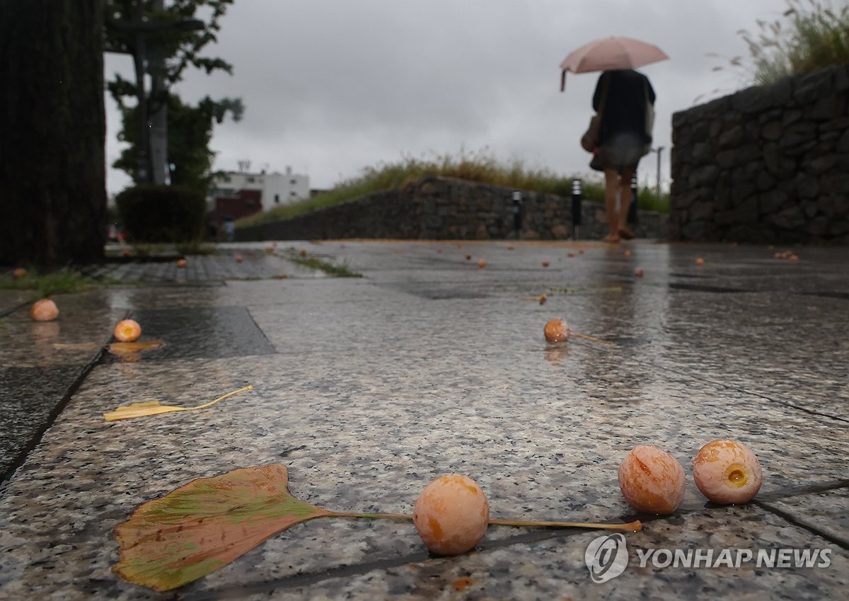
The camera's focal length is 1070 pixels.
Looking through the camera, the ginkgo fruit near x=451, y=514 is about 29.5 cm away.
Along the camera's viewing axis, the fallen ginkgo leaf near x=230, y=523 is 31.2 cm out.
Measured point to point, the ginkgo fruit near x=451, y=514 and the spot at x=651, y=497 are 6.5 cm apart.
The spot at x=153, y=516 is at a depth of 31.6 cm.
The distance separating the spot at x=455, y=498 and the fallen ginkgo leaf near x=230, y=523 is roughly 6.7 cm.
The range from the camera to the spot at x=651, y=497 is 31.9 cm.
